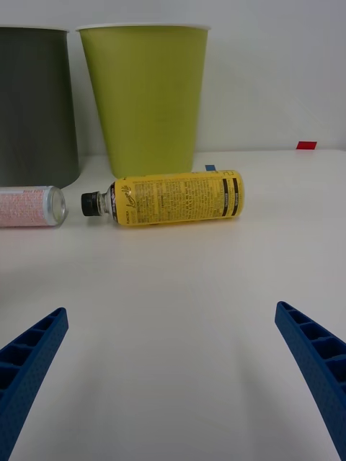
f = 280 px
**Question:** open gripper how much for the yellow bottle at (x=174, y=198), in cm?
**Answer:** 6.3

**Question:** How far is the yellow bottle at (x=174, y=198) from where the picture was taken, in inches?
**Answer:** 13.6

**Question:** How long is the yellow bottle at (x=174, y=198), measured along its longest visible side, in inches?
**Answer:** 8.0

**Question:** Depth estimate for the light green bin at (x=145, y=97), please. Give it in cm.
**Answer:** 40.9

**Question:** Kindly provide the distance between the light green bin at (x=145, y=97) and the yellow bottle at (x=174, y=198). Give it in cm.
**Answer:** 17.1

